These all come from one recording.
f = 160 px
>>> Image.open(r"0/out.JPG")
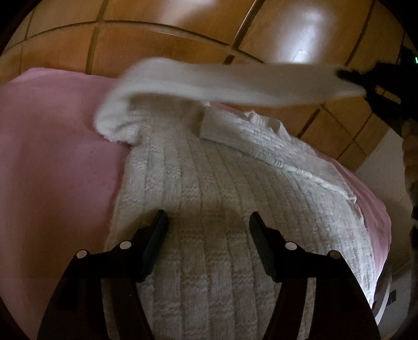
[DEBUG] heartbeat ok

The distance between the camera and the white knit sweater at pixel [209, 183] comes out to 17 centimetres.
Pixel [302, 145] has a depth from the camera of 37 centimetres.
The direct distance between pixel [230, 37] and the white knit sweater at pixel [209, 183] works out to 40 centimetres.
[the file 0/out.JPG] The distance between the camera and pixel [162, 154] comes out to 17 centimetres.
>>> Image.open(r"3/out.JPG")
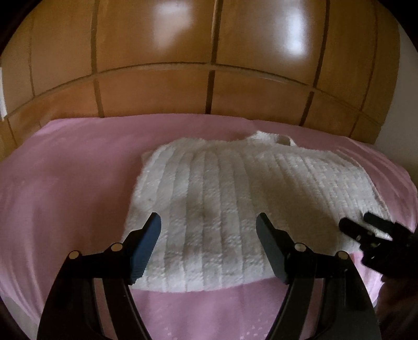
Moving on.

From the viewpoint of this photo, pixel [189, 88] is 42 centimetres away.
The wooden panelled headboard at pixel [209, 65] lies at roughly 38 centimetres from the camera.
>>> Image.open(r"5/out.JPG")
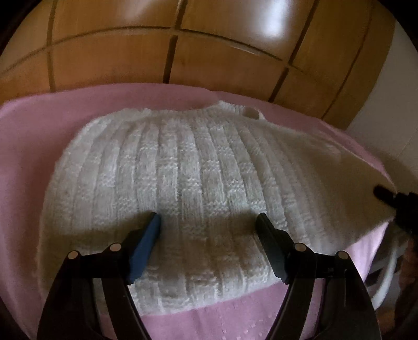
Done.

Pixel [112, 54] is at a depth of 27 centimetres.
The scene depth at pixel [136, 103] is 28 centimetres.
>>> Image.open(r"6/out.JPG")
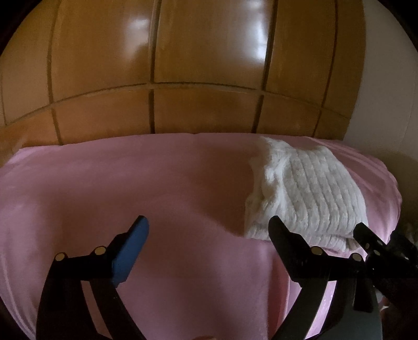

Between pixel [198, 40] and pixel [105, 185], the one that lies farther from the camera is pixel [198, 40].
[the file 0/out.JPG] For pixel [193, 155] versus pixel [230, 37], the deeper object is pixel [230, 37].
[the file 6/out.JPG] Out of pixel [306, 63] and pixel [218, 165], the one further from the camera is pixel [306, 63].
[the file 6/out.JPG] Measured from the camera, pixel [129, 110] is 46 centimetres away.
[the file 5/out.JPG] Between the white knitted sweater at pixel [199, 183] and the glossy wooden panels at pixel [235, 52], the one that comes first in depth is the white knitted sweater.
